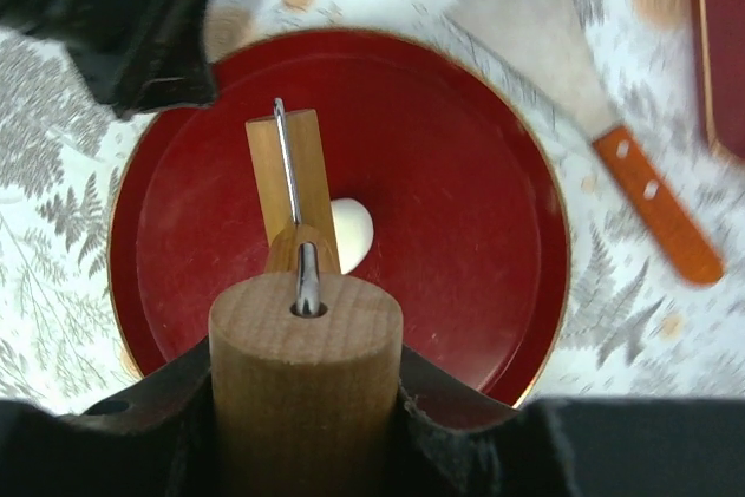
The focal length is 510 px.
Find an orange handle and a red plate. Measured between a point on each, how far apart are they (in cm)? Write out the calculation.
Orange handle: pixel (684, 243), depth ≈ 31.7 cm
Red plate: pixel (433, 156), depth ≈ 34.3 cm
Gap across the image ≈ 16.2 cm
Depth gap = 34.3 − 31.7 = 2.6 cm
Straight-line distance = √(gap across the image² + depth gap²) = √(16.2² + 2.6²) = 16.4 cm
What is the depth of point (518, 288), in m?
0.34
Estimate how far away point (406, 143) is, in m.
0.34
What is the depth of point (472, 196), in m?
0.34
